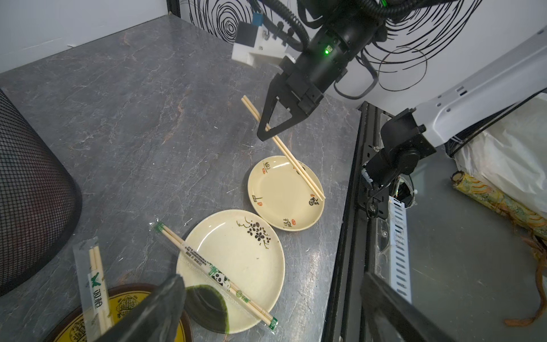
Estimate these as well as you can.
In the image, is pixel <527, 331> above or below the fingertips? below
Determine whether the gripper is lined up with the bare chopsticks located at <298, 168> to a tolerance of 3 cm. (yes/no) no
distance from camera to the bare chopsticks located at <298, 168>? 34 cm
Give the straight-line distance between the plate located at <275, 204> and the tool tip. 26 cm
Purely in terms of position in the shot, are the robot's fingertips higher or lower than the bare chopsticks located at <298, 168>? lower
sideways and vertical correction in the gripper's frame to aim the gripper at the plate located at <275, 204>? 1 cm right and 12 cm down
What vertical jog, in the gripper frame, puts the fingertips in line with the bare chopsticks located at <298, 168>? 6 cm down
